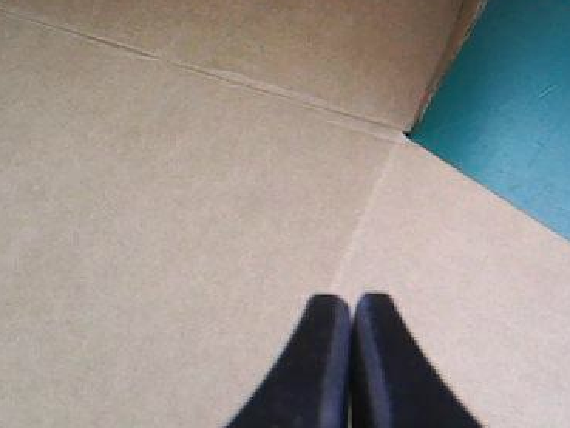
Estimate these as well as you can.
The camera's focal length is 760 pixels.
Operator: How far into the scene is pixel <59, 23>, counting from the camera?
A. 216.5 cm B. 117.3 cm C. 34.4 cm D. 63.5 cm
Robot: C
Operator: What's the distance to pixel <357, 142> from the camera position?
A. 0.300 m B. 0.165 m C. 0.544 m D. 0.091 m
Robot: A
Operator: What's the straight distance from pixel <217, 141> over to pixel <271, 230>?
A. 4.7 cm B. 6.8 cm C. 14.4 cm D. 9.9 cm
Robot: A
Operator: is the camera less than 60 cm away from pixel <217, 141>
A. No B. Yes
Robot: B
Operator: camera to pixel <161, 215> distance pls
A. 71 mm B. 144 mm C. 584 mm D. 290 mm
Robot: D
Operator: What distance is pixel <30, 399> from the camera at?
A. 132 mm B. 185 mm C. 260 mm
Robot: C
